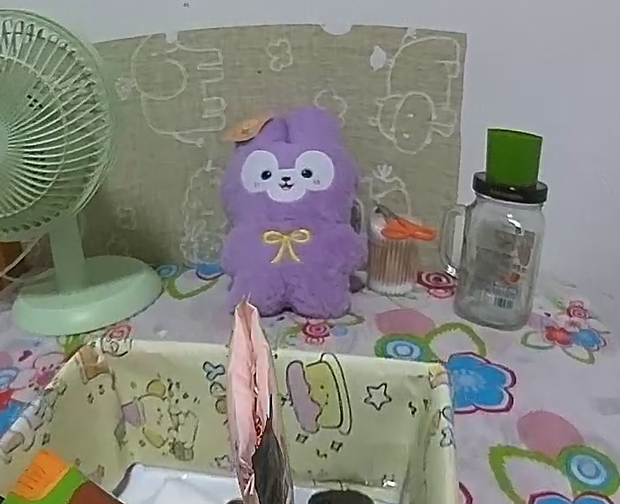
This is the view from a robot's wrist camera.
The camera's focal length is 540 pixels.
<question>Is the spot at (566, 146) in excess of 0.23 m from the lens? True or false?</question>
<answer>True</answer>
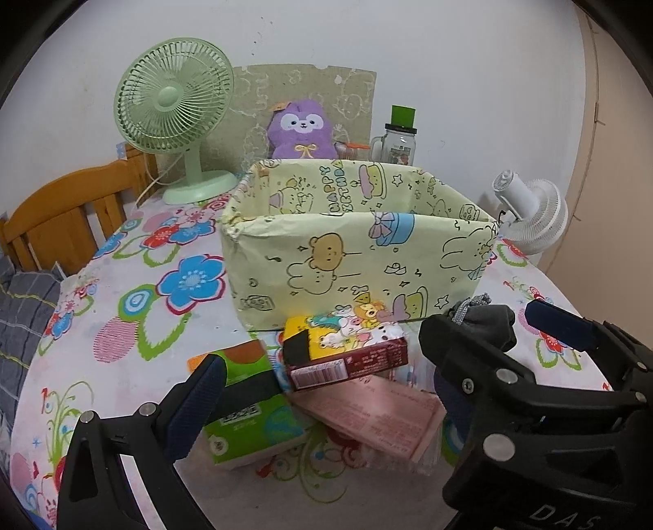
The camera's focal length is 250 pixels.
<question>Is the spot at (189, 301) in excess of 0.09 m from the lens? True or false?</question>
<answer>True</answer>
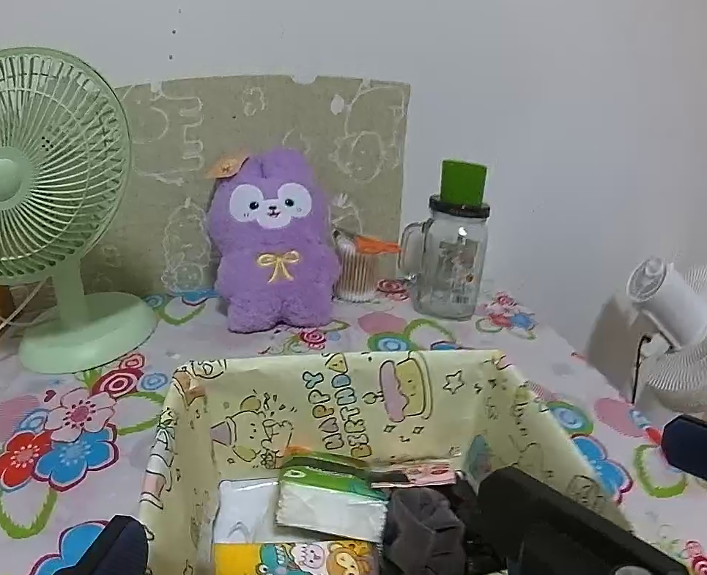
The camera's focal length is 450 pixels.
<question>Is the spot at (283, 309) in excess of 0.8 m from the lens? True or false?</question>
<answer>False</answer>
